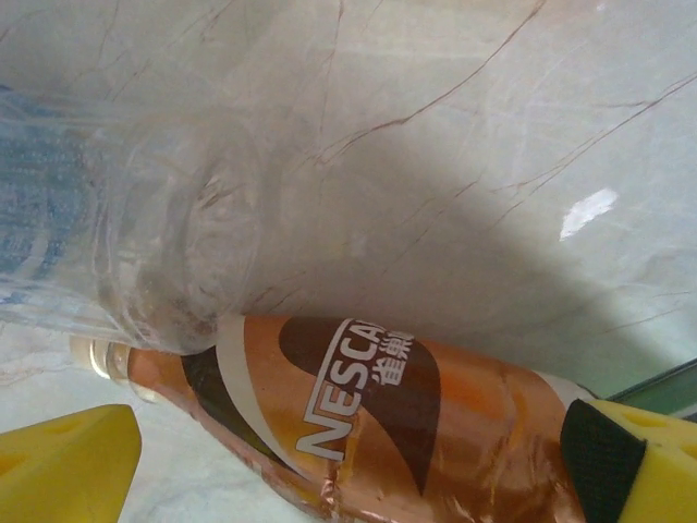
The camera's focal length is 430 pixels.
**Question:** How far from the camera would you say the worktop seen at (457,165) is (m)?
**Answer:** 0.128 metres

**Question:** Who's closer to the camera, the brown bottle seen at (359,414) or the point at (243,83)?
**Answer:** the brown bottle seen at (359,414)

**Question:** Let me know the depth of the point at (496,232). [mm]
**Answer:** 132 millimetres

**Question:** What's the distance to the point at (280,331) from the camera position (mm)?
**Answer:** 121 millimetres

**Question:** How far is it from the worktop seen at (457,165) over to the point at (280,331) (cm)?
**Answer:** 7.2 centimetres

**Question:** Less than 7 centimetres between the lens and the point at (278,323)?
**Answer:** no

